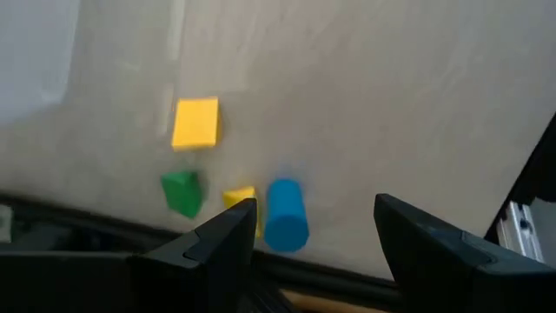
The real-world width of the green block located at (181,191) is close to 1.1 inches.
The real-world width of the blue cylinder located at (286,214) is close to 1.0 inches.
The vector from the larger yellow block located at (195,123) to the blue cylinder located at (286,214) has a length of 3.6 inches.
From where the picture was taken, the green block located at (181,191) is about 8.5 inches away.
